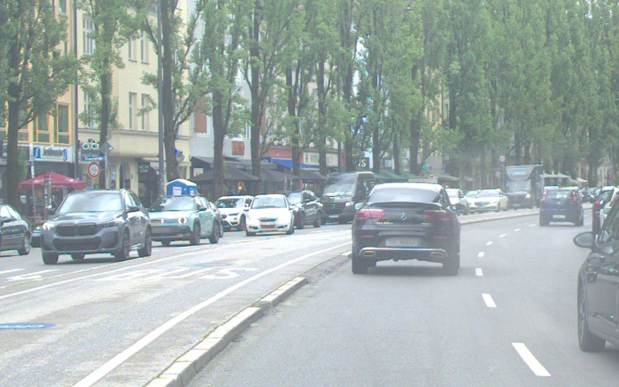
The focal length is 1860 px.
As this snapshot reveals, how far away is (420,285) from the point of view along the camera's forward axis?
2859 centimetres

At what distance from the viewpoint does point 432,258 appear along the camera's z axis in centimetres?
3150

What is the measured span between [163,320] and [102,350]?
3424 millimetres

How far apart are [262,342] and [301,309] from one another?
4988 mm

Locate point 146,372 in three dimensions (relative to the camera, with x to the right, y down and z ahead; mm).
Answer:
(-1219, 1329, 13911)

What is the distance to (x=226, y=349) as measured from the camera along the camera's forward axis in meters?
16.1

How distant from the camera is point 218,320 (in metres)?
19.3

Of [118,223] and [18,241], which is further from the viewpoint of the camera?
[18,241]

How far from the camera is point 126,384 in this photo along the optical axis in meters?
13.1

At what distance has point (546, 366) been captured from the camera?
1575 cm

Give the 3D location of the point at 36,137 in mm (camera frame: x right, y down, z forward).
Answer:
(-10712, -2169, 73460)

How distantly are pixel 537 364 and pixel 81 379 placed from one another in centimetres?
428

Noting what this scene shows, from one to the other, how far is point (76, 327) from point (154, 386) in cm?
569

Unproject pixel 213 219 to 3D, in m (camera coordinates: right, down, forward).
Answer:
(-2.90, 0.78, 56.10)

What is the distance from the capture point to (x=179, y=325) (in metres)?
18.6

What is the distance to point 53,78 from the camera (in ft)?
240

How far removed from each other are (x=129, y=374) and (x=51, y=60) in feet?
198

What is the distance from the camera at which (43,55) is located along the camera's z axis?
250 ft

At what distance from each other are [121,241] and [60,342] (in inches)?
950
